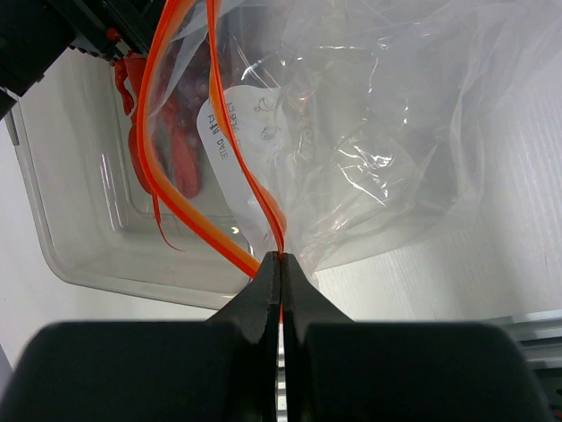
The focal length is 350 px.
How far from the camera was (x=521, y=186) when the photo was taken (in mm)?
283

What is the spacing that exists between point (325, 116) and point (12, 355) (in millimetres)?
798

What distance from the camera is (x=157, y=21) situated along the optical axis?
0.768ft

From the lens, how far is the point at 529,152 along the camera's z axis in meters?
0.276

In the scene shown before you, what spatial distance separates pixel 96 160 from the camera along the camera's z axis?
1.529 ft

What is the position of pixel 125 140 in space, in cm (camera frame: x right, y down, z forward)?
(-19.9, -9.0, 44.8)

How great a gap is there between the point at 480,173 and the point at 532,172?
3.8 centimetres

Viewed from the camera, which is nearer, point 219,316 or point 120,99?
point 219,316

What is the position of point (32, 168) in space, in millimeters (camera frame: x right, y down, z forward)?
(-288, -49, 405)

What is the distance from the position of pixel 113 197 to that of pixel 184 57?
263 millimetres

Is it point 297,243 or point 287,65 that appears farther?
point 297,243

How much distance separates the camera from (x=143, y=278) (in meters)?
0.376

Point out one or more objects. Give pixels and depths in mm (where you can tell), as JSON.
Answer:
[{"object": "zipper", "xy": [155, 174]}, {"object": "bag", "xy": [380, 130], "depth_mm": 317}]

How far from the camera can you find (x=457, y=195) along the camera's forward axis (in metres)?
0.304

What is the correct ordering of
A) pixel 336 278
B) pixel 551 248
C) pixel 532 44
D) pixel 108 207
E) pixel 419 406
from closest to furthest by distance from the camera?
pixel 419 406 < pixel 532 44 < pixel 551 248 < pixel 336 278 < pixel 108 207

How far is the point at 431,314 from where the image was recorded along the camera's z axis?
1.103 feet

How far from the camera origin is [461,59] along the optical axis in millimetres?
281

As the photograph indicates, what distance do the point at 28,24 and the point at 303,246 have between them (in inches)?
10.72
